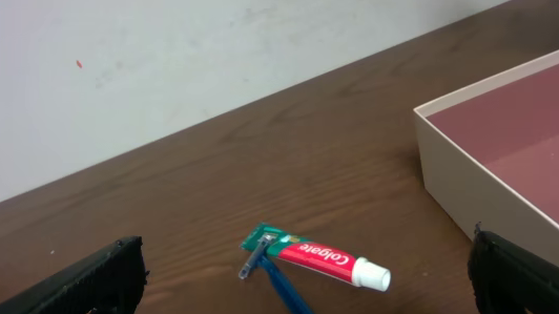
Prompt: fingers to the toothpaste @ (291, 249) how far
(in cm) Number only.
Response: 21.0

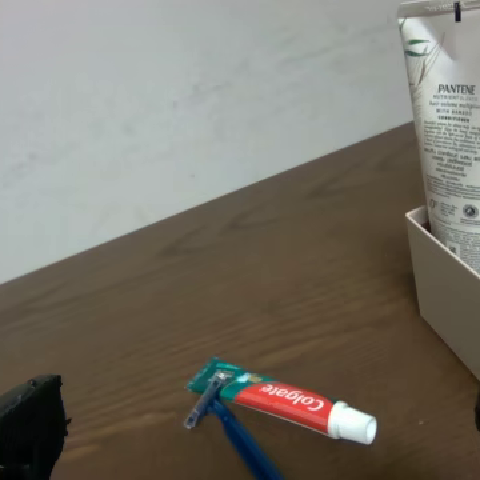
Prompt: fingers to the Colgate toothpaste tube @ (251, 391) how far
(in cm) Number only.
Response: 21.0

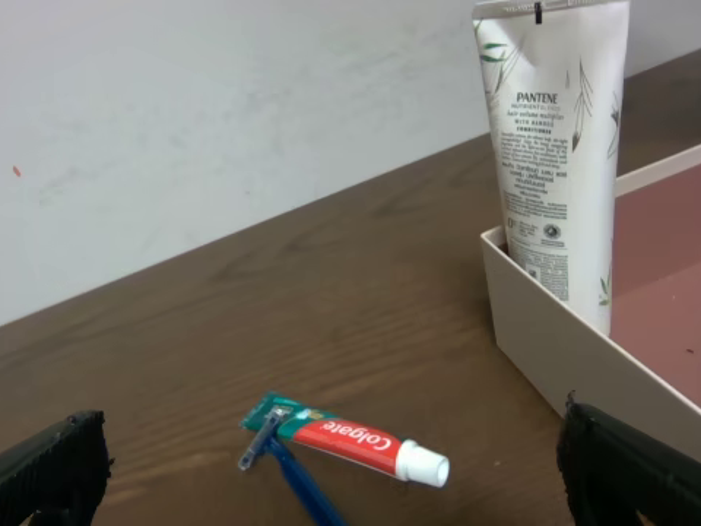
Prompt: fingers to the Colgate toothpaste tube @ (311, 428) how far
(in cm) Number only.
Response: 21.0

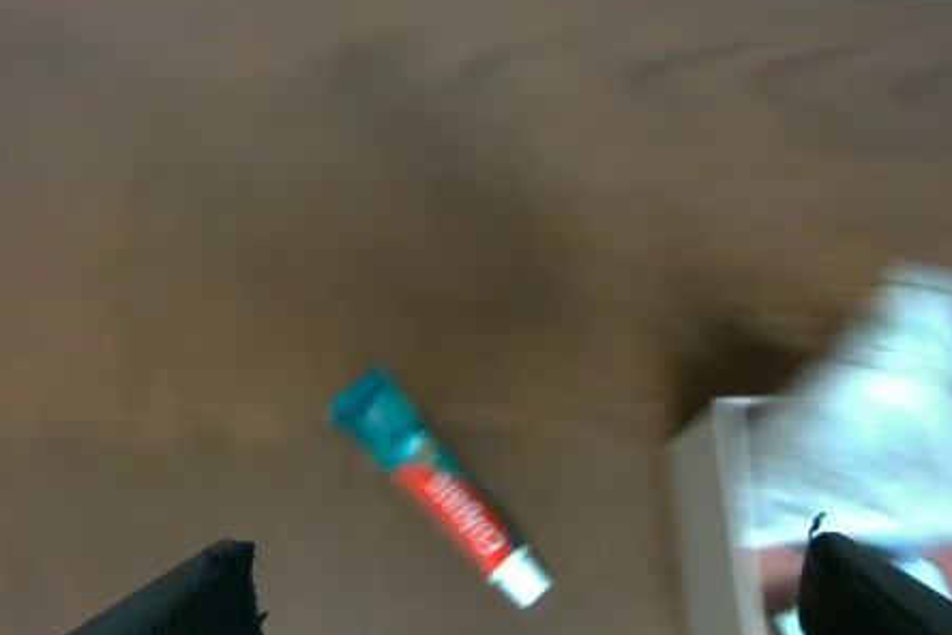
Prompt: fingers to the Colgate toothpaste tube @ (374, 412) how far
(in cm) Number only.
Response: 27.9

